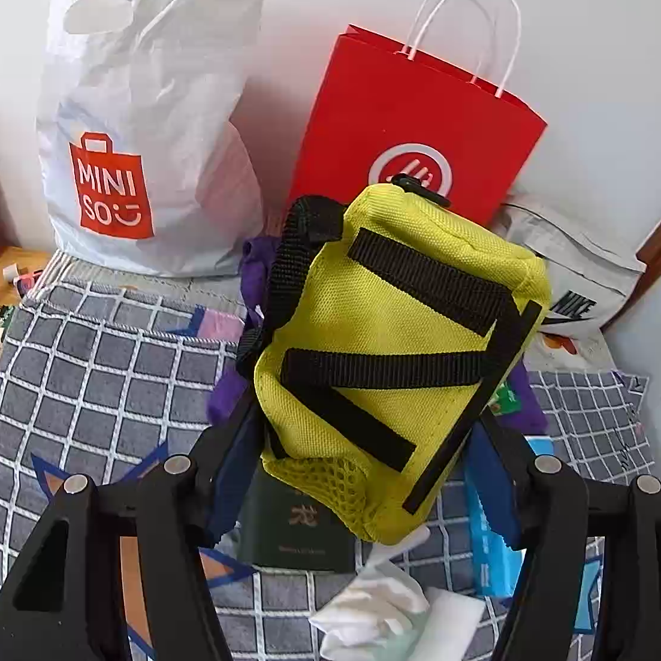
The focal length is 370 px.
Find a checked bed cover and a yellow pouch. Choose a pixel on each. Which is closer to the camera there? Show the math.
Checked bed cover: at (86, 392), depth ≈ 25.2 cm
Yellow pouch: at (404, 338), depth ≈ 9.6 cm
Depths: 9.6 < 25.2
Closer: yellow pouch
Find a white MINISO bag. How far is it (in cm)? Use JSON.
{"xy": [146, 122], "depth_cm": 20.6}
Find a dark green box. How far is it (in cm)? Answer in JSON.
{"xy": [302, 524], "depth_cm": 20.8}
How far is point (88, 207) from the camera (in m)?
0.255
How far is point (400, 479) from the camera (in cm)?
9.7
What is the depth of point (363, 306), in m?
0.098
